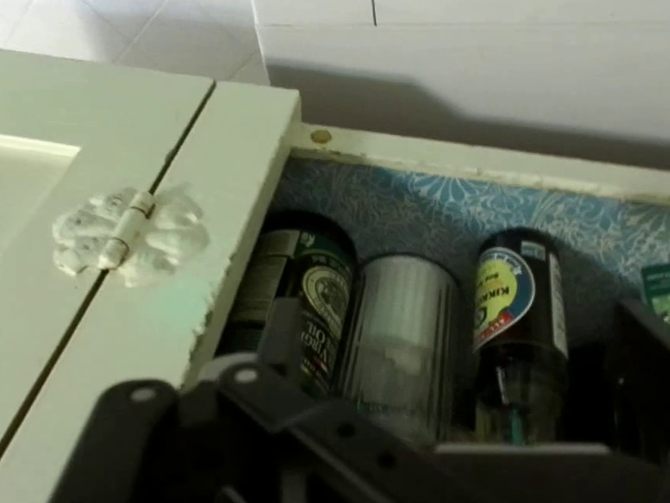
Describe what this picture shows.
A dark gripper reaches over bottles and a clear container stored in a cream-painted cabinet or drawer with patterned blue lining.
The surface at (57, 146) is how far from the camera (centimeters)?
Depth: 27.6 centimeters.
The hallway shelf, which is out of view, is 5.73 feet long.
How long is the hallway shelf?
5.73 feet
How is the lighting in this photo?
Dim and shadowy inside, brighter at top left
How far off is the soy-sauce bottle at pixel (520, 320) from whoever took this picture (centimeters)?
Depth: 28.2 centimeters.
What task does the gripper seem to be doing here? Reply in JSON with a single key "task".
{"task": "reaching into a cabinet or drawer that holds bottles and containers"}
Please report the distance between the lens and the surface at (551, 340). In centimeters, please.
About 27.4 centimeters.
Estimate the real-world distance between the surface at (160, 290) and the soy-sauce bottle at pixel (520, 320). In centimeters, please.
It's about 17.1 centimeters.
